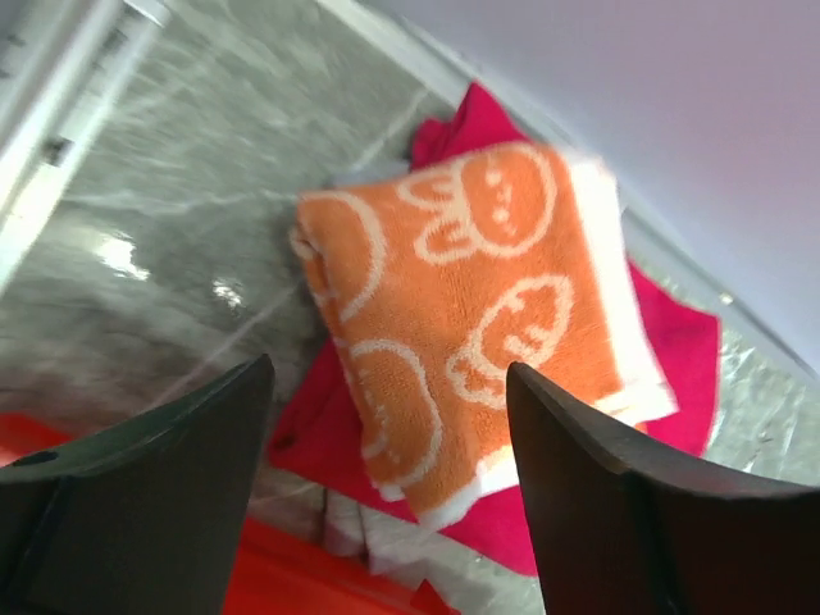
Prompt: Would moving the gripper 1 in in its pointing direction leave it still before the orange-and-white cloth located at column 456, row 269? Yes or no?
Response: yes

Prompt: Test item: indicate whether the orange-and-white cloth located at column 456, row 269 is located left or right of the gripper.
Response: right

